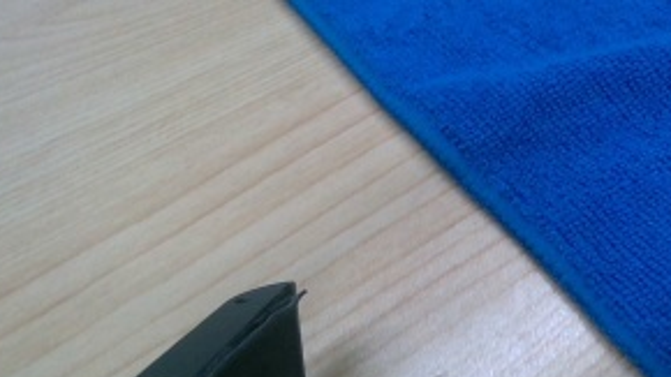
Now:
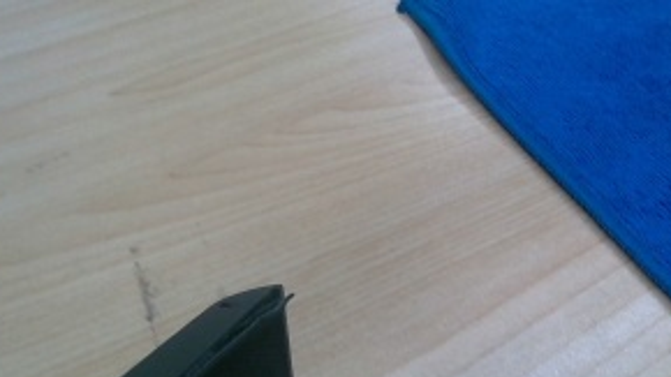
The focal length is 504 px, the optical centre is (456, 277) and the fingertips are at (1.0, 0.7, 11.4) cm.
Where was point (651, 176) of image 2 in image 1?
[407, 6]
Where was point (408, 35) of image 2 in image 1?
out of view
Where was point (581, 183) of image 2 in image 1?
[328, 21]
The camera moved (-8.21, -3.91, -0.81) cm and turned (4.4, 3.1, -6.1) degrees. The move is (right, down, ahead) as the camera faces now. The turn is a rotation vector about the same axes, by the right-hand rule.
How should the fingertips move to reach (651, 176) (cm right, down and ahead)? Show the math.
Same point in image 1: (407, 6)
Lens distortion: small
Without the rotation = (407, 6) rotated by (-4.4, -3.1, 6.1) degrees = (408, 48)
Parallax in x = 408 - 651 = -243 px
Pixels from centre = 408 - 456 = -48 px
Depth = (focal length * move right - pixels from centre * move ahead) / parallax = (504 * (-8.21) - (-48) * (-0.81)) / (-243) = (-4137.84 - 38.88) / (-243) = -4176.72 / (-243) = 17.2 cm
Right of the camera = (x - centre x) * depth / focal length = (651 - 456) * 17.2 / 504 = 6.7 cm
Down from the camera = (y - centre y) * depth / focal length = (176 - 277) * 17.2 / 504 = -3.4 cm
From the fingertips = (right, down, depth) - fingertips = (6.7, -3.4, 17.2) - (1.0, 0.7, 11.4) = (5.7, -4.1, 5.8) cm
Would the fingertips close on that exact spot? no
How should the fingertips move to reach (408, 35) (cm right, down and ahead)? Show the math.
Same point in image 1: out of view, so can't triangulate
Depth ≈ 21.6 cm
Right of the camera = (x - centre x) * depth / focal length = (408 - 456) * 21.6 / 504 = -2.1 cm
Down from the camera = (y - centre y) * depth / focal length = (35 - 277) * 21.6 / 504 = -10.4 cm
From the fingertips = (right, down, depth) - fingertips = (-2.1, -10.4, 21.6) - (1.0, 0.7, 11.4) = (-3.1, -11.1, 10.2) cm
Would the fingertips close on that exact spot? no
